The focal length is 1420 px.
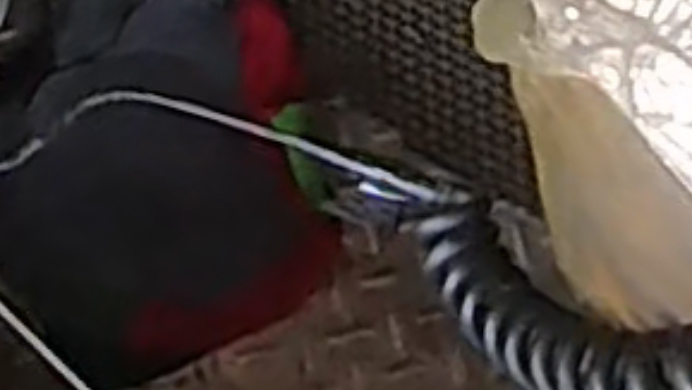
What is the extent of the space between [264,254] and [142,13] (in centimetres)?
11.4

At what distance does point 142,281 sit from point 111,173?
0.048 meters

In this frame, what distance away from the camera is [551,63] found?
0.997ft

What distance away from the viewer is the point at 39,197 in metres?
0.597

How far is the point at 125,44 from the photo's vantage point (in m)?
0.576

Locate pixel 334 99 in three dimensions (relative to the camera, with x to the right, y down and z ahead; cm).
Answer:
(-0.5, -4.2, 62.0)

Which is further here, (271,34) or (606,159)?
(271,34)

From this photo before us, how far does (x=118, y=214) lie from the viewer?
0.600 meters

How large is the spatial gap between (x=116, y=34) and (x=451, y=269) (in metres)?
0.249

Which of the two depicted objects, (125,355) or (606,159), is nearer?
(606,159)

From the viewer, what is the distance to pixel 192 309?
0.598 meters

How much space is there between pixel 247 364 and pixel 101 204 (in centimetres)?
9.2

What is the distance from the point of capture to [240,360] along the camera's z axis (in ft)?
1.955

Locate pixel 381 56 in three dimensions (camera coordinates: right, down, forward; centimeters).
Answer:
(1.6, -6.1, 62.4)

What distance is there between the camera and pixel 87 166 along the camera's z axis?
0.599m

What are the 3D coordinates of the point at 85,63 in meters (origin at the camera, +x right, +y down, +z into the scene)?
(-0.106, -0.054, 0.573)

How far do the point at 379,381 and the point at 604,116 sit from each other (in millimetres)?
306

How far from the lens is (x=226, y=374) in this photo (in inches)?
23.43

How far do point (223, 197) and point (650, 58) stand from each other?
0.331 metres

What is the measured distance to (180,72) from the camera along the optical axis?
1.919ft

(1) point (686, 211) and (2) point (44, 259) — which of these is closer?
(1) point (686, 211)
